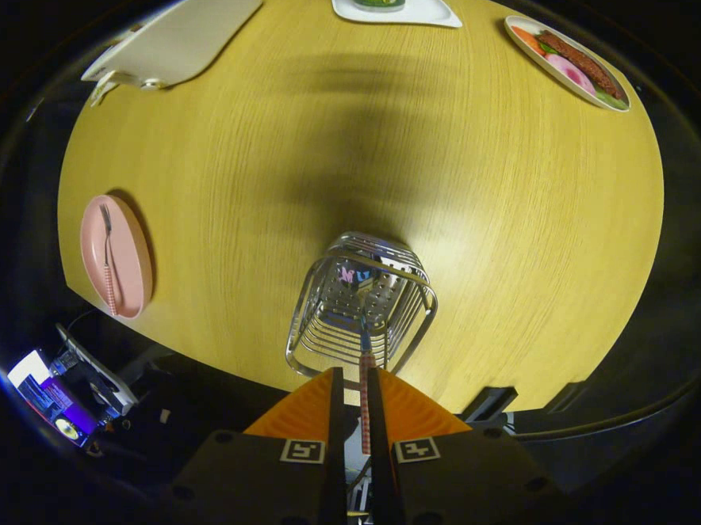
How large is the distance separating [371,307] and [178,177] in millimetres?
273

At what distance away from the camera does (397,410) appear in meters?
0.092

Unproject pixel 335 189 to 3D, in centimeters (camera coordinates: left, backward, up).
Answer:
(1.3, -21.5, 7.2)

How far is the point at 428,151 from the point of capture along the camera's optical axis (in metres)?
0.192

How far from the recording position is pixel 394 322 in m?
0.235

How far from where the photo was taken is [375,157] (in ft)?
0.660

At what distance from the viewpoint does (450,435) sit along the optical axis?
0.207ft

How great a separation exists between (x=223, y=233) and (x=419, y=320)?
223 millimetres

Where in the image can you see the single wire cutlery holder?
(361, 310)

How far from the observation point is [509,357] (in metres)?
0.242

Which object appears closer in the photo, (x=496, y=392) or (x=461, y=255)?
(x=461, y=255)

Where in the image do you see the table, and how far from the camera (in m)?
(476, 214), 0.201 m

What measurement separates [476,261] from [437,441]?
18.7 cm

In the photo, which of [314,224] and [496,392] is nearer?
[314,224]

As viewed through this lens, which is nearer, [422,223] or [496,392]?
[422,223]

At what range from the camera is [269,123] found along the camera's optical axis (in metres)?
0.207

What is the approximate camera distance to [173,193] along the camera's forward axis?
0.245m

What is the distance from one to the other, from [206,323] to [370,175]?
0.279 metres

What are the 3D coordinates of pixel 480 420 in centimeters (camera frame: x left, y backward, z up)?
(-18.5, -26.8, -25.7)
